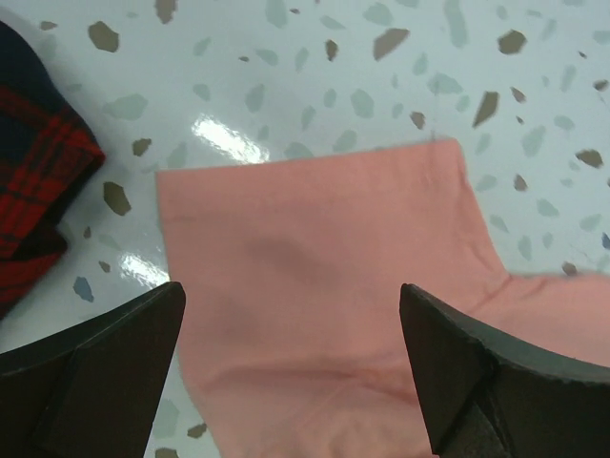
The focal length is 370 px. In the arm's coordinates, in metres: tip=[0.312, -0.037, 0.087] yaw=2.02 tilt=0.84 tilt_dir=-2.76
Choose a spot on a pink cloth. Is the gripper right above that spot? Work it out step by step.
Pink cloth: pixel (293, 255)
Going straight down, the gripper lands at: (285, 272)
Offset right in the image ~ 0.005 m
Offset up in the image ~ 0.010 m
Image right, in the arm's axes = (cos(yaw), sin(yaw)) = (cos(2.02), sin(2.02)) = (-0.434, 0.901)
Image up, in the arm's axes = (-sin(yaw), cos(yaw)) = (-0.901, -0.434)
Move = offset right * image right + offset up * image up = 0.005 * (-0.434, 0.901) + 0.010 * (-0.901, -0.434) = (-0.011, 0.000) m
Target = tip + move = (0.312, -0.037) + (-0.011, 0.000) = (0.301, -0.037) m
Length of the move = sqrt((-0.011)**2 + 0.000**2) = 0.011 m
Lined up (within 0.02 m)? 0.011 < 0.02, so yes
